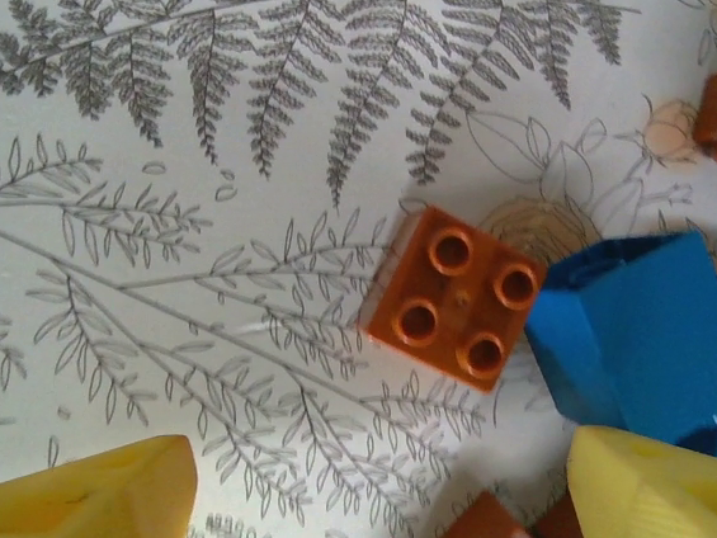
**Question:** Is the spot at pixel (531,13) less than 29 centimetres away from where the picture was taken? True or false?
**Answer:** True.

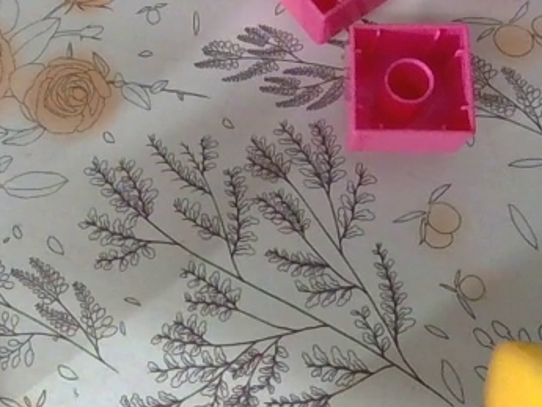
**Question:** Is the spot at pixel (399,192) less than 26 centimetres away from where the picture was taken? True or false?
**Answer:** True.

